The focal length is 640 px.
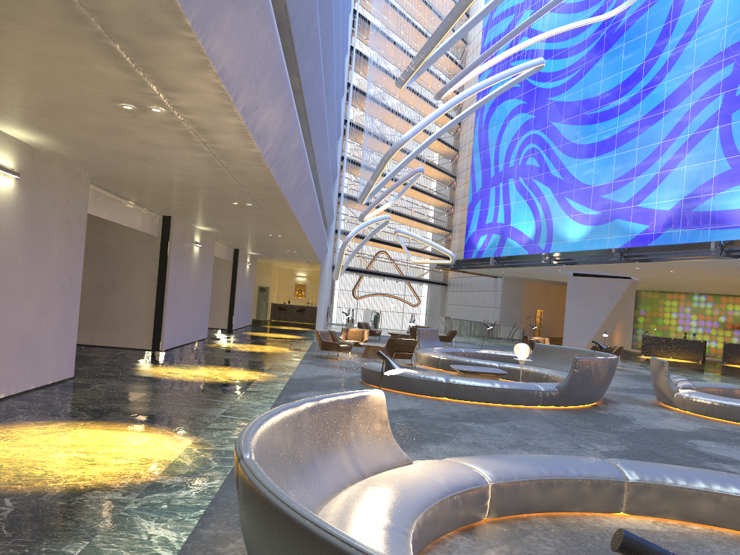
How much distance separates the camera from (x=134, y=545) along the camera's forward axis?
4.16 m

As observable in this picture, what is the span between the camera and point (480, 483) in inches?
197

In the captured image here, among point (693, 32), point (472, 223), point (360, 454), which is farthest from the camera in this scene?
point (472, 223)

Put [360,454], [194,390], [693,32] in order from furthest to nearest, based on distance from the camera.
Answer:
[693,32], [194,390], [360,454]

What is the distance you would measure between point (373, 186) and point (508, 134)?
1482 centimetres

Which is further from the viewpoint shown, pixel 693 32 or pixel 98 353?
pixel 693 32

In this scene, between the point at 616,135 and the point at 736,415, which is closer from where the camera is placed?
the point at 736,415

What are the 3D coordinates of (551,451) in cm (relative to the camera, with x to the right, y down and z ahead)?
(229, 192, 808)

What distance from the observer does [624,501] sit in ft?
18.2

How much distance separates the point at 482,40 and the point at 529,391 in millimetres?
36563

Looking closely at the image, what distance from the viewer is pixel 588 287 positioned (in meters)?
34.2

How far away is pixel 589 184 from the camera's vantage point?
31.0 metres

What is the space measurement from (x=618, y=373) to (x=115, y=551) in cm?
1939

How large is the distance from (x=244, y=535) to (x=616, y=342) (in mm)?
42146

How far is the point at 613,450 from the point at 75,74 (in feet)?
24.8

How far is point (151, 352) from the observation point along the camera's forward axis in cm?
1585

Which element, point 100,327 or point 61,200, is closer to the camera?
point 61,200

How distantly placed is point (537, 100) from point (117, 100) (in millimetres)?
33188

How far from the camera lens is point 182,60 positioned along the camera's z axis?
499 cm

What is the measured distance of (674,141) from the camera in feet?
85.9

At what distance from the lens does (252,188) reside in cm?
1091

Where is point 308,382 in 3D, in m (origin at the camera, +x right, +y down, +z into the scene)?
(-1.21, 1.64, 12.59)

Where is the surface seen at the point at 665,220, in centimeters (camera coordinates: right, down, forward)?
(1214, -323, 2634)
